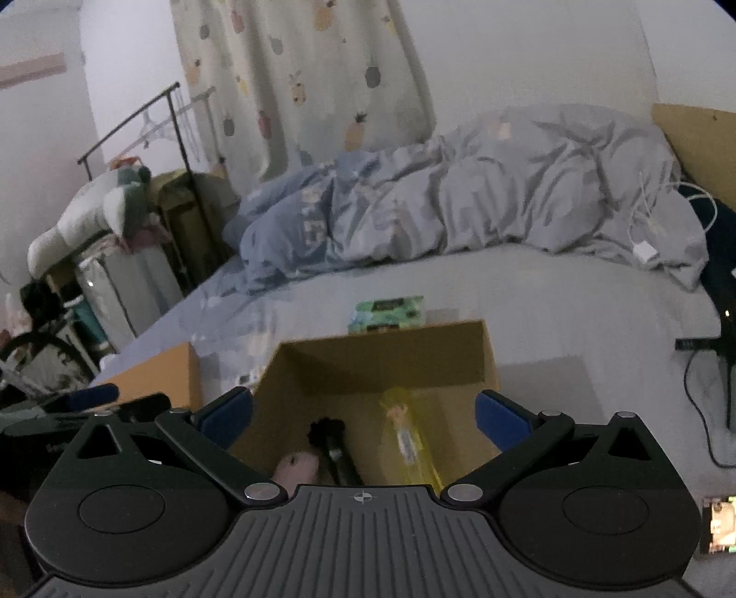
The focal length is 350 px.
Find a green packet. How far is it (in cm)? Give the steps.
Location: (389, 313)
Opposite edges: (351, 318), (421, 311)
Size in pixels = √((421 − 351)² + (318 − 311)²) = 70 px
Physical size ≈ 12.8 cm
Distance from the camera = focal length × physical size ÷ size in pixels = 350 × 12.8 ÷ 70 = 64.0 cm
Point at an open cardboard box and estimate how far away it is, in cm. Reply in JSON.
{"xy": [460, 354], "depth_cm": 46.1}
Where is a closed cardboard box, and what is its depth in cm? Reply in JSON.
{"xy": [166, 373], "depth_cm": 63.1}
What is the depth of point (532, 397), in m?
0.436
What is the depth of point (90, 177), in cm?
159.9
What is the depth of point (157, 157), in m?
1.586
